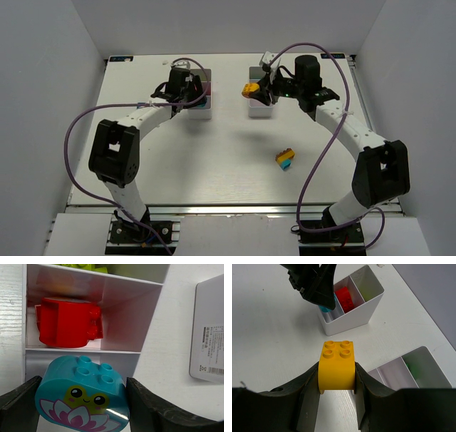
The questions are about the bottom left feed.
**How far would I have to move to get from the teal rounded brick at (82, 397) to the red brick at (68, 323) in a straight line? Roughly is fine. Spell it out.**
five centimetres

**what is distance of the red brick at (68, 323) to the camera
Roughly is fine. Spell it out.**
fourteen centimetres

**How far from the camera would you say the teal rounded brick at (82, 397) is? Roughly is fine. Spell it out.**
eleven centimetres

